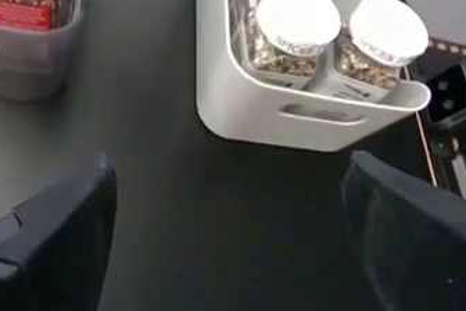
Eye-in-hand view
<question>From the viewpoint of someone facing the lens, which side is the white-capped spice jar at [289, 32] on when compared to the white cap at [387, 29], left or right?
1: left 2: right</question>
<answer>2</answer>
<question>Seen by the camera, which item is not farther left, the white-capped spice jar or the white cap at [387, 29]?
1: the white cap 2: the white-capped spice jar</question>
<answer>1</answer>
